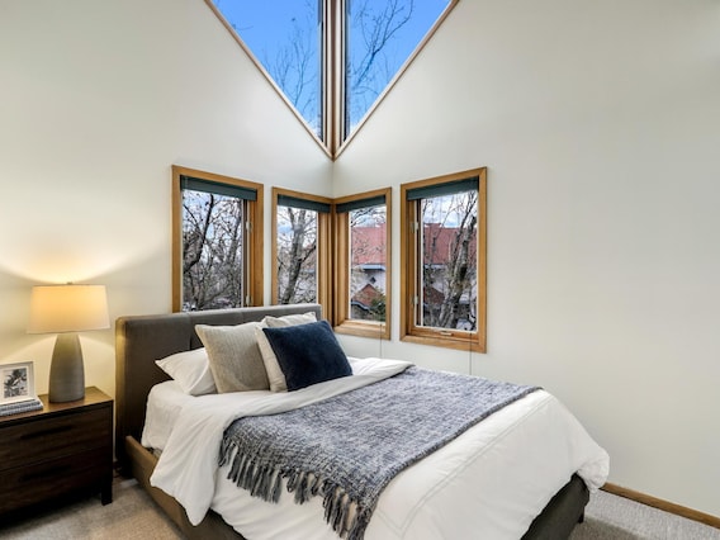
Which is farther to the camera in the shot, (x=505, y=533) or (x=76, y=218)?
(x=76, y=218)

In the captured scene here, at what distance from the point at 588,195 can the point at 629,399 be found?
1336mm

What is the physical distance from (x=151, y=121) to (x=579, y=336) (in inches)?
135

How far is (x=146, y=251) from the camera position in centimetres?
297

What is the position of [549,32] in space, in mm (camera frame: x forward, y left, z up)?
(2928, -1354, 1700)

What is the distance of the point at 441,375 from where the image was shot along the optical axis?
2.64 meters

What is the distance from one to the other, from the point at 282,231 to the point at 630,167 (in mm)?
2894

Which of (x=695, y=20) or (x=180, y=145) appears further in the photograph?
(x=180, y=145)

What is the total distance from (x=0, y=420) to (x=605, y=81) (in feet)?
13.1

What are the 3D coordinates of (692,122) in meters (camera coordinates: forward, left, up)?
(2.39, -1.93, 0.86)

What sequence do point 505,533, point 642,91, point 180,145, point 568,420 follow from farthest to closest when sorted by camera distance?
point 180,145
point 642,91
point 568,420
point 505,533

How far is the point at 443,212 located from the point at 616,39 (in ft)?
5.49

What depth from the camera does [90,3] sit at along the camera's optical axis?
2.70 m

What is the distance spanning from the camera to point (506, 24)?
314cm

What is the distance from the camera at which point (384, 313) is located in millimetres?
4097

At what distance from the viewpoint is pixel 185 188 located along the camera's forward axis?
319 cm

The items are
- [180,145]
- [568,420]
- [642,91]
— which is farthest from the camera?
[180,145]

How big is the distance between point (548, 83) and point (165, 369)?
3.30m

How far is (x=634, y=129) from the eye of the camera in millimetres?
2577

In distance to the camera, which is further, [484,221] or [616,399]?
[484,221]

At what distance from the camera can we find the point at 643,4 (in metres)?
2.55

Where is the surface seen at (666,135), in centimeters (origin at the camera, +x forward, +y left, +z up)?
(247, -184, 81)

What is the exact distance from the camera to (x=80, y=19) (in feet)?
8.73
